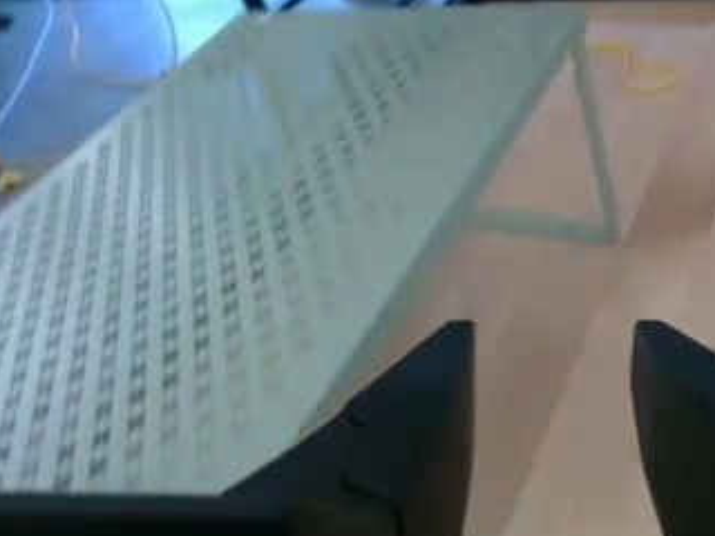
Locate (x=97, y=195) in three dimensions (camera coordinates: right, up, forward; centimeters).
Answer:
(-11.8, 3.4, 35.9)

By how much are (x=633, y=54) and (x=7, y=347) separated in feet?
1.577

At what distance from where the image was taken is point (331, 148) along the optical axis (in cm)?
31.8

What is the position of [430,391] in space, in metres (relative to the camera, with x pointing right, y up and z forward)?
(0.008, -0.014, 0.080)

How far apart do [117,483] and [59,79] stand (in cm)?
340.6

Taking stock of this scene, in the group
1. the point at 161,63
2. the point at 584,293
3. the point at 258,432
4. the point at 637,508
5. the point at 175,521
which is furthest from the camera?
the point at 161,63

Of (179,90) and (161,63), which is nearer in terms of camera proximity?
(179,90)

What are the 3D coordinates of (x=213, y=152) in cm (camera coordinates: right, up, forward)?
(-6.5, 5.4, 35.2)

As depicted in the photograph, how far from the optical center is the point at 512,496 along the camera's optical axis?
1.110ft

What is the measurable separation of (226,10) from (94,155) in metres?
3.107

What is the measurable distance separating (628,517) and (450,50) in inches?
9.12

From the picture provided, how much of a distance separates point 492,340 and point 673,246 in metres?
0.121

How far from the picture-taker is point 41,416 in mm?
262

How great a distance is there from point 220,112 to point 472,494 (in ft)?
0.743

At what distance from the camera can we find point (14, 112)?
3182 millimetres

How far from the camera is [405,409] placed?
76mm

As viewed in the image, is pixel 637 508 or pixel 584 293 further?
pixel 584 293

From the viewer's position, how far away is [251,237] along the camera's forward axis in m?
0.292

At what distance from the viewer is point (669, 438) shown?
0.085 meters

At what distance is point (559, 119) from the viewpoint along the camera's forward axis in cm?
52.9

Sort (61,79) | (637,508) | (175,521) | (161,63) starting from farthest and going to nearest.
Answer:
(61,79), (161,63), (637,508), (175,521)

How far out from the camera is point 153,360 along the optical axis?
10.28 inches

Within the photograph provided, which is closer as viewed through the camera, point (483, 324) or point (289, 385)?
point (289, 385)
